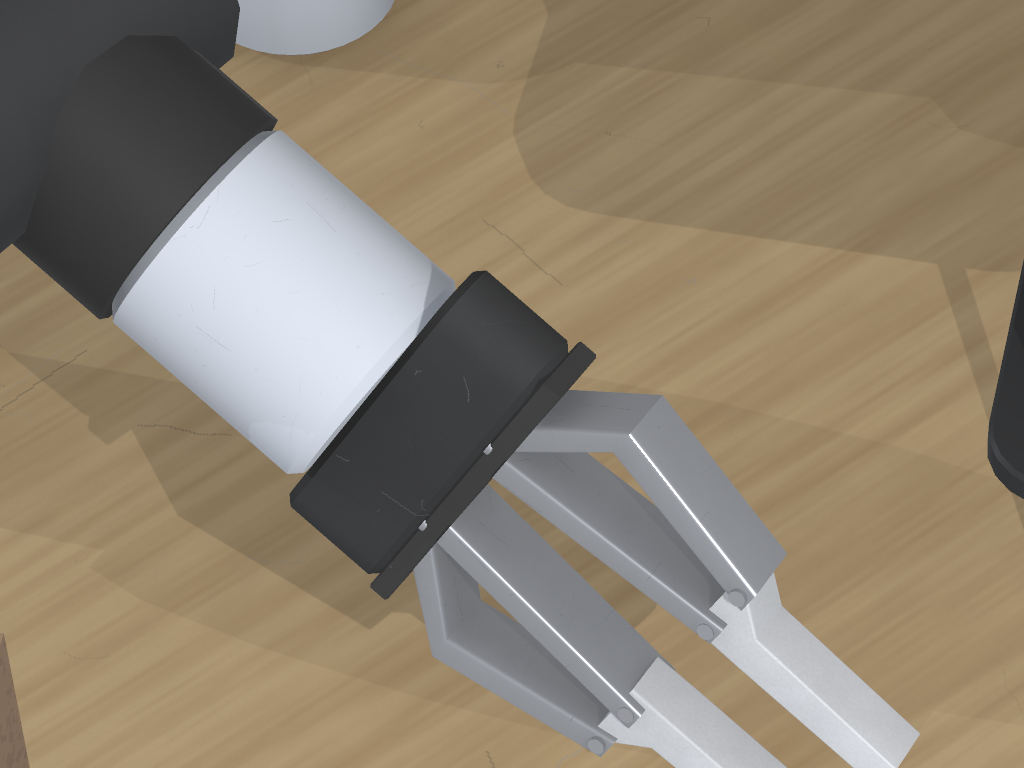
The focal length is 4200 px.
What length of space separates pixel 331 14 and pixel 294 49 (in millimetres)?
20

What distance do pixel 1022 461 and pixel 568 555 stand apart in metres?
0.39

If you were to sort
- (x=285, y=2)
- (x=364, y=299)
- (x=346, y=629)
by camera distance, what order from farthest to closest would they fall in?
(x=285, y=2) > (x=346, y=629) > (x=364, y=299)

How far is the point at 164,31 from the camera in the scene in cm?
106.8

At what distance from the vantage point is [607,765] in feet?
4.24

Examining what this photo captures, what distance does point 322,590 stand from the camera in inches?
52.78

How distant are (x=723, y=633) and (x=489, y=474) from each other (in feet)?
0.23

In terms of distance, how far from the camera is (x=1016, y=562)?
1340mm

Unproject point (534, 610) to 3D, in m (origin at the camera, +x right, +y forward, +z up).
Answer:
(0.006, 1.079, -0.058)

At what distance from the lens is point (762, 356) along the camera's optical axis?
140.2cm

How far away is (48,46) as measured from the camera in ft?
3.42

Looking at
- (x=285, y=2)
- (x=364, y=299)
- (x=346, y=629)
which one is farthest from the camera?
(x=285, y=2)

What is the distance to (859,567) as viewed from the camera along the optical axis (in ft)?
4.40

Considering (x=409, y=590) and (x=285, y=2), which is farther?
(x=285, y=2)

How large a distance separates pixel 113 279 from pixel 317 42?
0.45 meters

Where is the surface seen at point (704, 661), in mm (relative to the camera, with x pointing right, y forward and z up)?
(60, 1317, -87)

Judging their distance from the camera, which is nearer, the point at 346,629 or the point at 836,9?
the point at 346,629

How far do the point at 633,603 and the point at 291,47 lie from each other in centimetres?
27.7

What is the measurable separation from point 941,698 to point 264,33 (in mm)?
367

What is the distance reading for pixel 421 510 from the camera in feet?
3.54

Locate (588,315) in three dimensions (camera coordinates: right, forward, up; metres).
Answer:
(0.026, 1.417, 0.023)

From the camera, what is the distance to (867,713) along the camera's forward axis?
1062 mm
